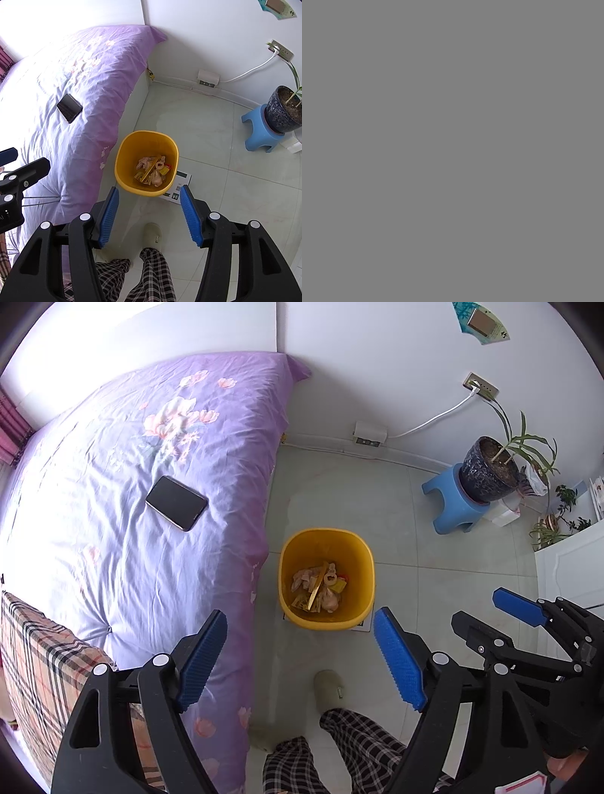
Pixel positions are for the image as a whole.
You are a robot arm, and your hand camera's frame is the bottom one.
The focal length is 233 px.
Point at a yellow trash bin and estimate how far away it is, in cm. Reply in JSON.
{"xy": [360, 548], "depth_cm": 53.6}
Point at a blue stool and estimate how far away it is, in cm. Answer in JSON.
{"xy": [453, 506], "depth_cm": 81.4}
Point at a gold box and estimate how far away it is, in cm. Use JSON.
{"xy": [316, 591], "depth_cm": 65.9}
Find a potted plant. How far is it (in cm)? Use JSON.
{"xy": [489, 474], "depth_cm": 57.9}
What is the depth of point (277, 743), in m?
0.643
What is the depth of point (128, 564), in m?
0.381
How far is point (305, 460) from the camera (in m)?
1.029
